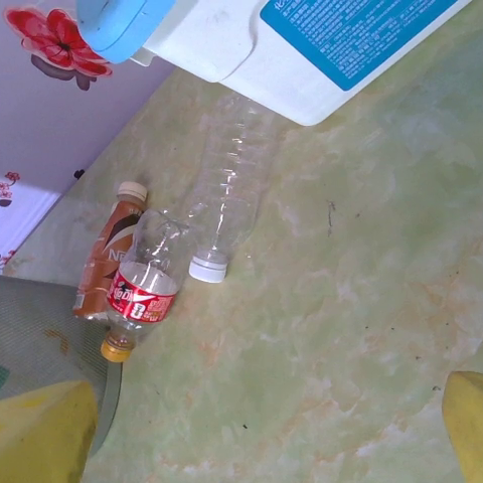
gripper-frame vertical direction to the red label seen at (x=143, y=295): Down.
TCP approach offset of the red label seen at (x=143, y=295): 23.6 cm.
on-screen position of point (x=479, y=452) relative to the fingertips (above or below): Below.
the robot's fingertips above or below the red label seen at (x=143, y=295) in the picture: Below.
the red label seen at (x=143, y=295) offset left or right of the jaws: Left 11.0 cm.
